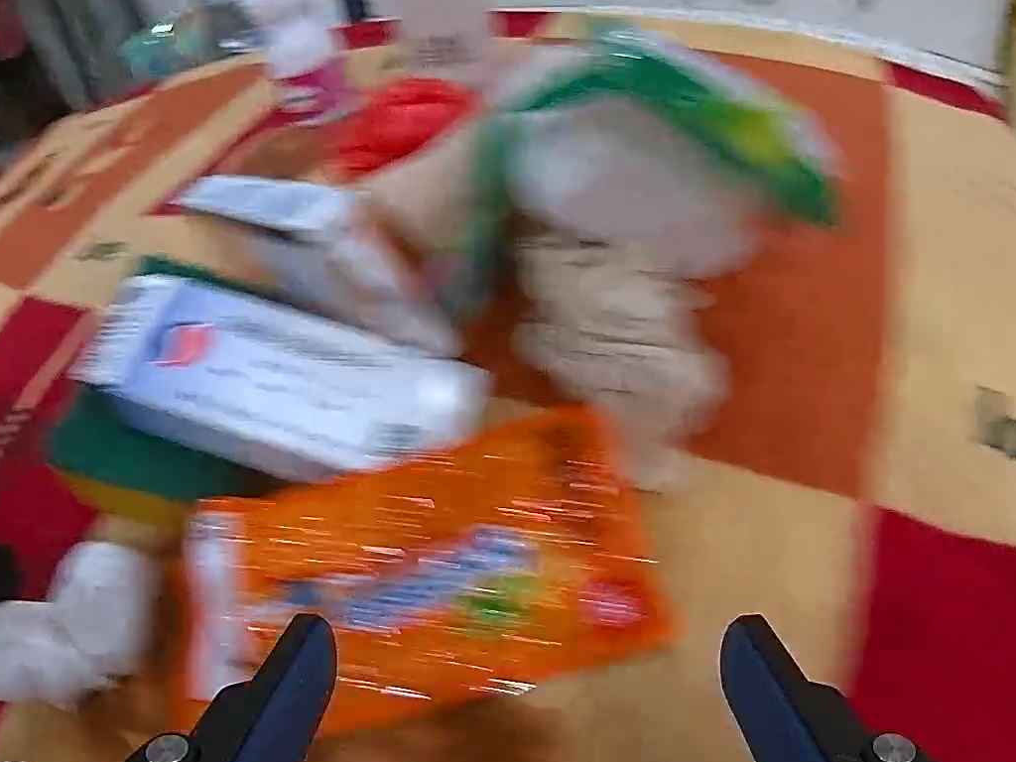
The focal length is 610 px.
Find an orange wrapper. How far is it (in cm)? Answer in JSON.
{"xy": [489, 565], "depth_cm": 15.2}
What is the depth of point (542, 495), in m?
0.158
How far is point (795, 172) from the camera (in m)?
0.142
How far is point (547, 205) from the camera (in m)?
0.150
